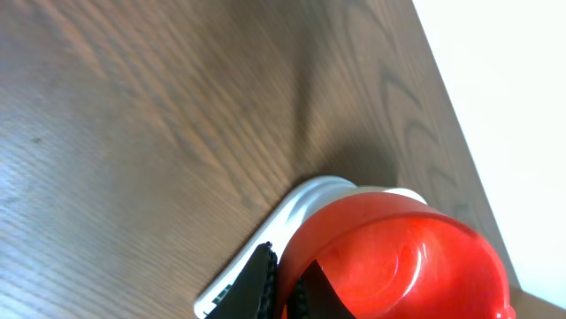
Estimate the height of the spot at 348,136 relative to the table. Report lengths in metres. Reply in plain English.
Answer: Its height is 0.000 m.
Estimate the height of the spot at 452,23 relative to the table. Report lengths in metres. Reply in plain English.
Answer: Its height is 0.042 m.
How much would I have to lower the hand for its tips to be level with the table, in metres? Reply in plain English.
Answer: The drop is 0.196 m.
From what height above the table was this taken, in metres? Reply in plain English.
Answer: It's 0.270 m up.
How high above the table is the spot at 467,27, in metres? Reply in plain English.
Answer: Its height is 0.059 m.
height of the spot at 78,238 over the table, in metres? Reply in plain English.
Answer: It's 0.000 m up.
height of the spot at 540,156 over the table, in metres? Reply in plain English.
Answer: Its height is 0.106 m.
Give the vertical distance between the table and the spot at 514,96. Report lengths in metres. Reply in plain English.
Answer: Its height is 0.090 m.
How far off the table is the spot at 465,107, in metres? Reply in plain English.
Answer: It's 0.020 m up.
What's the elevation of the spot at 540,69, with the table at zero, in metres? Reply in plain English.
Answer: It's 0.123 m up.
